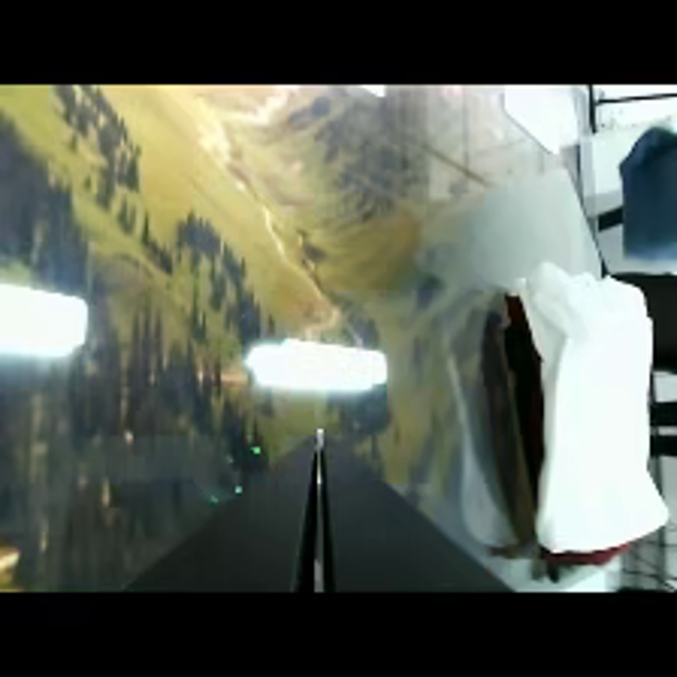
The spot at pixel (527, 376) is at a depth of 34.7 inches.
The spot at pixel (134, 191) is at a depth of 18.5 inches.
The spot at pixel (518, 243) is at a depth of 38.1 inches.
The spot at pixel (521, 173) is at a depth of 39.3 inches.
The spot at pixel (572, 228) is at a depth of 45.2 inches.
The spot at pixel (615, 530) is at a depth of 33.5 inches.
